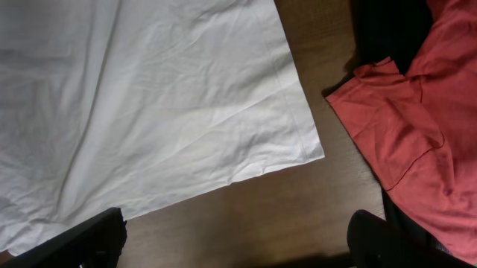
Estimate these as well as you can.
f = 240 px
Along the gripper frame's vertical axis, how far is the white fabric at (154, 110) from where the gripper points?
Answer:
0.048 m down
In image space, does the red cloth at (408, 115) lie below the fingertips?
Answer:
No
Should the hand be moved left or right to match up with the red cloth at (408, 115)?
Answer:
Right
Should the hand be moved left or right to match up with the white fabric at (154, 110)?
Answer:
Left
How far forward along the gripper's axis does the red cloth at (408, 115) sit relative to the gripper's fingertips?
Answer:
0.195 m
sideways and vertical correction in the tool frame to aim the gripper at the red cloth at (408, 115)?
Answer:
0.200 m right, then 0.026 m down
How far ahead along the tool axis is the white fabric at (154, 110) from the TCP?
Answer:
0.270 m
